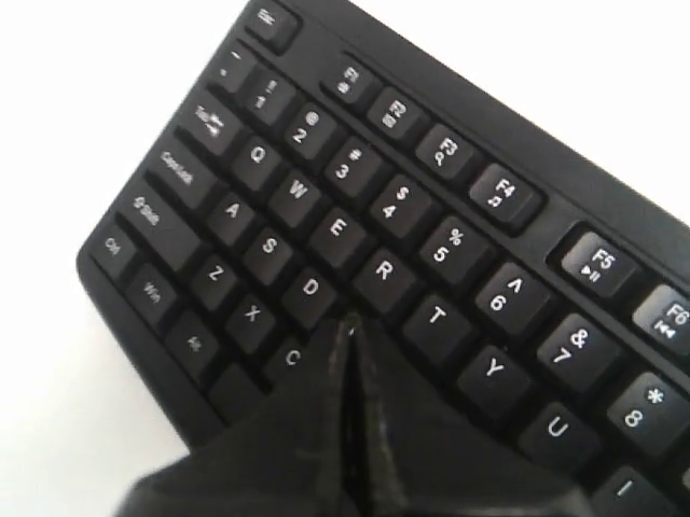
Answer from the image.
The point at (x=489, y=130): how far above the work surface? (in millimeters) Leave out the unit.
15
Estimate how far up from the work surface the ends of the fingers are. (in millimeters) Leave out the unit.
46
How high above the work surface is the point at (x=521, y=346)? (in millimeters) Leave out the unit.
18
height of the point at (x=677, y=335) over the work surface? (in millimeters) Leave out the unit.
20
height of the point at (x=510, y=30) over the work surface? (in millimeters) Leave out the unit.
0
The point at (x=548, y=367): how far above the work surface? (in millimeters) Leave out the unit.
19
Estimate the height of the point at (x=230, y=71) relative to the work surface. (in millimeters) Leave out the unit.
15
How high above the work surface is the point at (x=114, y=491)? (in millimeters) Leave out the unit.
0
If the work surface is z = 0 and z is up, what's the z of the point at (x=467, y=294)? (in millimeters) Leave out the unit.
18
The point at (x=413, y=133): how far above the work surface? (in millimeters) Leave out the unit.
18
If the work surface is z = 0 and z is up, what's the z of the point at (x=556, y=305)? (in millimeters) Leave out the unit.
18
